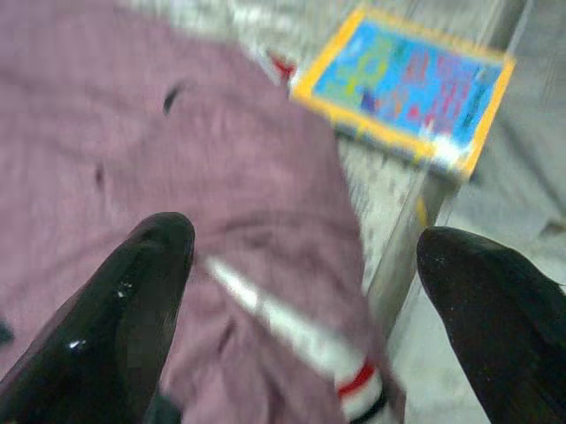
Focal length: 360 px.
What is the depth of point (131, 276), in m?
0.07
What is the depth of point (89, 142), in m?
0.32
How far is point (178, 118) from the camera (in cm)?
27.2
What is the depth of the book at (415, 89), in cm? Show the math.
True size ~ 16.8 cm
Edge pixels: (321, 52), (491, 120)
Apparent size = sqrt((491 - 321)**2 + (120 - 52)**2) = 183 px
Depth = focal length * true size / apparent size = 360 * 16.8 / 183 = 33.0 cm
